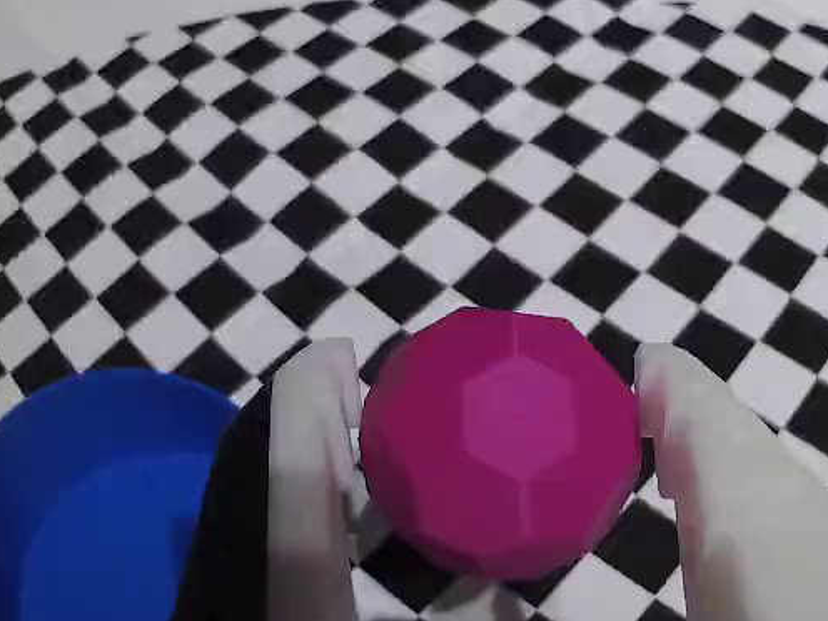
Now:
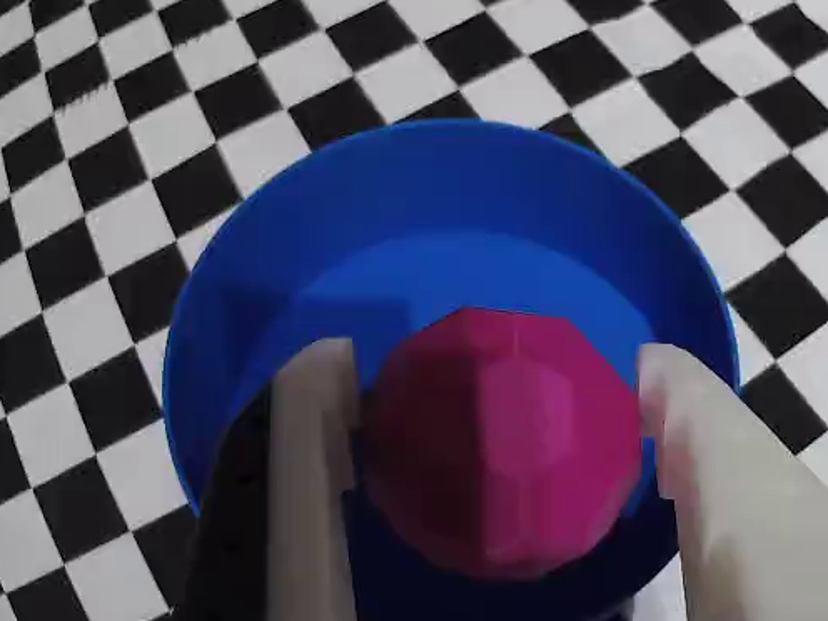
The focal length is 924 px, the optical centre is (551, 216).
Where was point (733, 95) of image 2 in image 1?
[345, 289]
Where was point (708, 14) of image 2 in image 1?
[319, 217]
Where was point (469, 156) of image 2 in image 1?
[112, 396]
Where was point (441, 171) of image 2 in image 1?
[99, 411]
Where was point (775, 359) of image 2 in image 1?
hidden
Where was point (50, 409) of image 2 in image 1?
out of view
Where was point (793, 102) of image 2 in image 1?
[400, 280]
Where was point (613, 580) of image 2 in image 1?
out of view
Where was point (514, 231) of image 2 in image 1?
[175, 446]
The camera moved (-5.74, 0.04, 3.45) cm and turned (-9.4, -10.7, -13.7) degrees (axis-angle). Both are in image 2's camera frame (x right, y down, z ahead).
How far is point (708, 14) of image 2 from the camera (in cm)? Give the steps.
Match in image 1: (319, 217)
Lens distortion: too large to triangulate
Depth ≈ 25.3 cm
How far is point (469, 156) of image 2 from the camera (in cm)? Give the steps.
Match in image 1: (112, 396)
Lens distortion: too large to triangulate
Depth ≈ 18.6 cm
